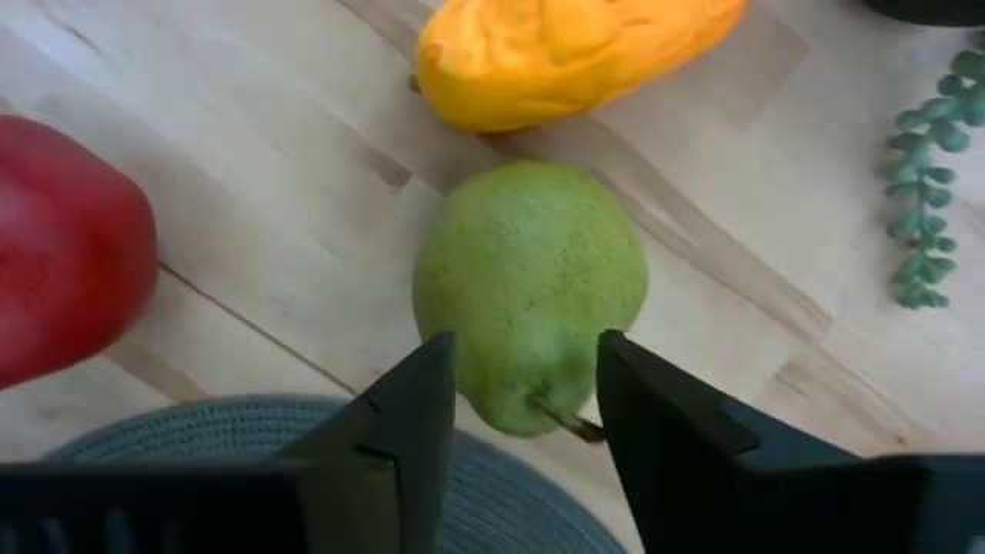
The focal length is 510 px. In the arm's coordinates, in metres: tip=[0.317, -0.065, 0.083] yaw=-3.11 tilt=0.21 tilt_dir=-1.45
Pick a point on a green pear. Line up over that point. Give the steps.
Green pear: at (531, 293)
Where the gripper would land: (534, 339)
Gap right in the image ≈ -0.001 m
Gap up in the image ≈ 0.011 m
Image right, in the arm's axes = (cos(yaw), sin(yaw)) = (cos(-3.11), sin(-3.11)) = (-1.000, -0.032)
Image up, in the arm's axes = (-sin(yaw), cos(yaw)) = (0.032, -1.000)
Move = gap right × image right + gap up × image up = -0.001 × (-1.000, -0.032) + 0.011 × (0.032, -1.000) = (0.001, -0.011) m
New position = tip + move = (0.317, -0.065) + (0.001, -0.011) = (0.318, -0.076) m
Distance to move = √(0.001² + (-0.011)²) = 0.011 m
Already lined up (within 0.02 m)? 0.011 < 0.02, so yes
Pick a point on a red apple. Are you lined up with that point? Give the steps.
Red apple: at (68, 246)
Where the gripper would land: (534, 339)
Gap right in the image ≈ -0.126 m
Gap up in the image ≈ 0.022 m
Image right, in the arm's axes = (cos(yaw), sin(yaw)) = (cos(-3.11), sin(-3.11)) = (-1.000, -0.032)
Image up, in the arm's axes = (-sin(yaw), cos(yaw)) = (0.032, -1.000)
Move = gap right × image right + gap up × image up = -0.126 × (-1.000, -0.032) + 0.022 × (0.032, -1.000) = (0.127, -0.018) m
New position = tip + move = (0.317, -0.065) + (0.127, -0.018) = (0.444, -0.083) m
Distance to move = √(0.127² + (-0.018)²) = 0.128 m
Lined up (within 0.02 m)? 0.128 ≥ 0.02, so no
